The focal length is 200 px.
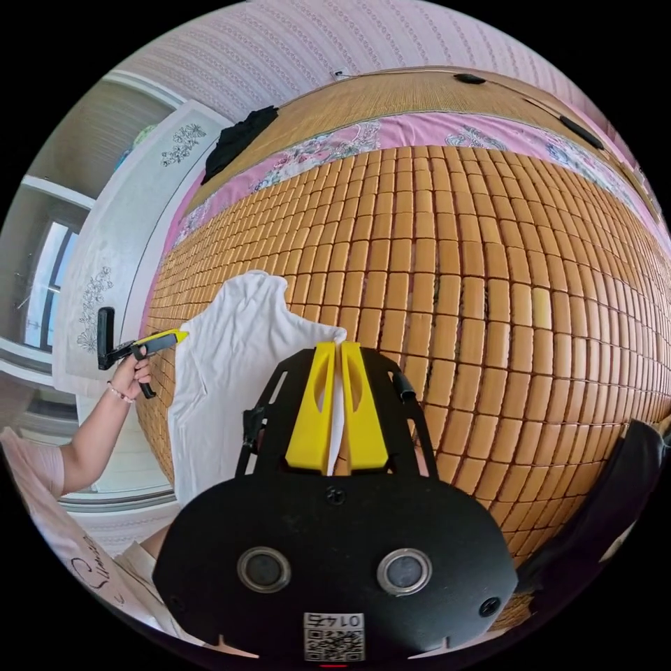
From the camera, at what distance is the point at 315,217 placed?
24.9 centimetres

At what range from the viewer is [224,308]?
29.9 cm

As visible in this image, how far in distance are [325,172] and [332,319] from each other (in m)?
0.272

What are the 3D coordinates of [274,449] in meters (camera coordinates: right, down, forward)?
(-0.021, 0.037, 0.060)

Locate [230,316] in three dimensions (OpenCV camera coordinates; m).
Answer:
(-0.169, -0.040, 0.289)

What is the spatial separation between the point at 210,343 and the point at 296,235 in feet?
0.775

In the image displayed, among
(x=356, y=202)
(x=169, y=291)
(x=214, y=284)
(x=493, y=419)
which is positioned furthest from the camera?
(x=169, y=291)

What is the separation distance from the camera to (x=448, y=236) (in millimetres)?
163

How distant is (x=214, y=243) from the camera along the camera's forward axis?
1.273 feet

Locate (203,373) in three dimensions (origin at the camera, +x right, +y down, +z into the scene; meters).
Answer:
(-0.241, 0.058, 0.312)

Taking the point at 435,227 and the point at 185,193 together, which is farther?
the point at 185,193

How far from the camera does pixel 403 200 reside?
190mm

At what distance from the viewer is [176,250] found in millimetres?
589

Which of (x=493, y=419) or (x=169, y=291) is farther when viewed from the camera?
(x=169, y=291)

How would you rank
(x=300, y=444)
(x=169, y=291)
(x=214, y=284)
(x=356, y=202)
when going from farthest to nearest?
1. (x=169, y=291)
2. (x=214, y=284)
3. (x=356, y=202)
4. (x=300, y=444)

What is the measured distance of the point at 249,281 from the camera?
0.267 metres

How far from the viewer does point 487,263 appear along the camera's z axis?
14.3cm

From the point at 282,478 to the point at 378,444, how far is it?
0.034 meters

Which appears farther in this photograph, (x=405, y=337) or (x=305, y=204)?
(x=305, y=204)

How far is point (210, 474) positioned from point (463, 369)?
42.5 cm

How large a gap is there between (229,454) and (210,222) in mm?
601

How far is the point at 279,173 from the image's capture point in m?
0.338

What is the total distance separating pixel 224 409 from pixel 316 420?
0.274 metres
